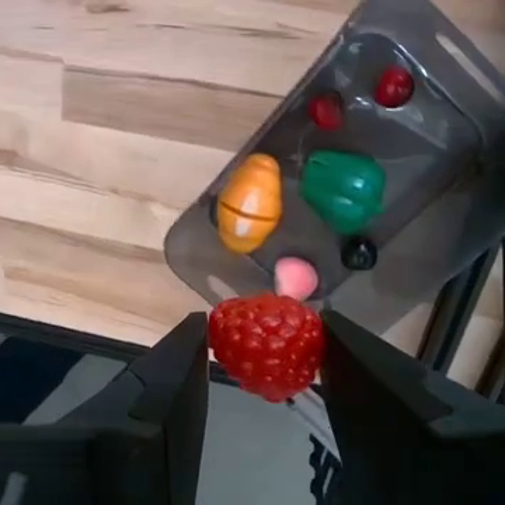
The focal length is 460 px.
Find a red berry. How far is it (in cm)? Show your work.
Pixel: (265, 344)
Opposite edges: (209, 316), (319, 367)
Size in pixels = sqrt((319 - 209)^2 + (367 - 316)^2) = 121 px
Physical size: about 2.7 cm
Depth = focal length * physical size / size in pixels = 460 * 2.7 / 121 = 10.3 cm
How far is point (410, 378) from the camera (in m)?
0.071
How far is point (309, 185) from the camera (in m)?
0.295
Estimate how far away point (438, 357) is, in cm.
34.6
